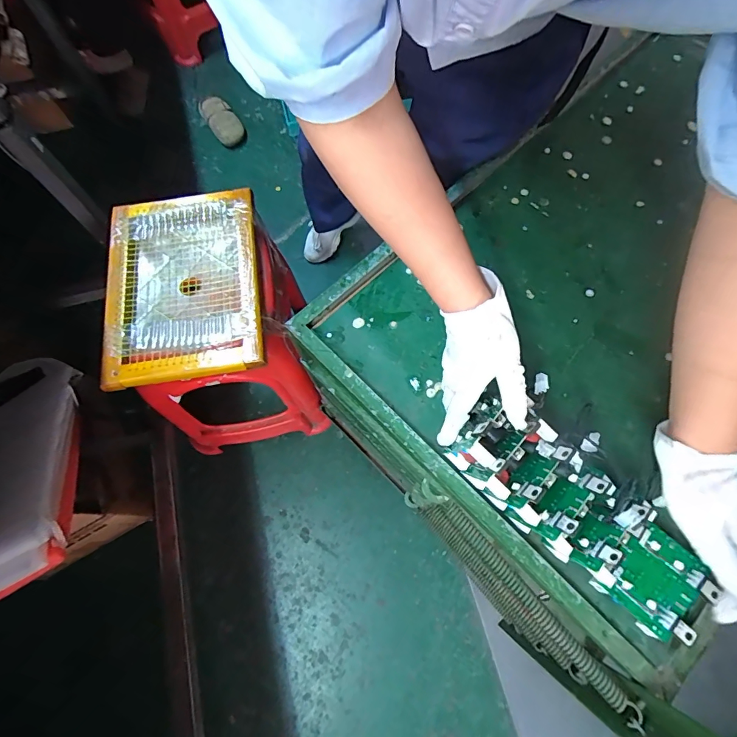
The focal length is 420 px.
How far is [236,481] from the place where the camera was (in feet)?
3.491

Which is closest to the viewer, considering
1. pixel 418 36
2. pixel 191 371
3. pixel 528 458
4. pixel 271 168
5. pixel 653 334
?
pixel 418 36

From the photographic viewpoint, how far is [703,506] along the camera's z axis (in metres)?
0.327

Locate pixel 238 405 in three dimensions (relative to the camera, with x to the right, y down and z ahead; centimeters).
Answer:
(-34.1, 9.6, 109.6)

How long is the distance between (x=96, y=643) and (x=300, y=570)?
1.616ft

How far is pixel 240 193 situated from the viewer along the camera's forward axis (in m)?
0.744

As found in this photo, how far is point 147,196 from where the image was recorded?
1579 mm

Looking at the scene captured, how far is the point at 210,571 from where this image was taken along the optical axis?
969 mm

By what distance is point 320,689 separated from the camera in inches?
34.80

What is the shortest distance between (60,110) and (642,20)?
161.9 cm

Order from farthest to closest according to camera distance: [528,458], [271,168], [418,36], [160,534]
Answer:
[271,168] → [160,534] → [528,458] → [418,36]

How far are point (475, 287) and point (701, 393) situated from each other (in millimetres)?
197

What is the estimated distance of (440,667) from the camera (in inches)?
35.68

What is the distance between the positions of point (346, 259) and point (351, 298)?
0.784 meters

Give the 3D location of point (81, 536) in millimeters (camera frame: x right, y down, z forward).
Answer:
(-566, 330, 826)

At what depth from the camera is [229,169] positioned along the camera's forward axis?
4.440 ft

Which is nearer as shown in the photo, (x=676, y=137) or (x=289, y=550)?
(x=676, y=137)

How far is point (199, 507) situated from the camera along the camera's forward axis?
1.021m

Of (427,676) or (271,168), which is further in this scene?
(271,168)

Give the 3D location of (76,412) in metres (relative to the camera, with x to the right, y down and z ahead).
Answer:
(-0.563, 0.085, 0.808)

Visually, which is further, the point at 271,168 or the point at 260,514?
the point at 271,168

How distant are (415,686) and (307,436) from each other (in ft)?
1.956

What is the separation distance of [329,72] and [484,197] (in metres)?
0.410
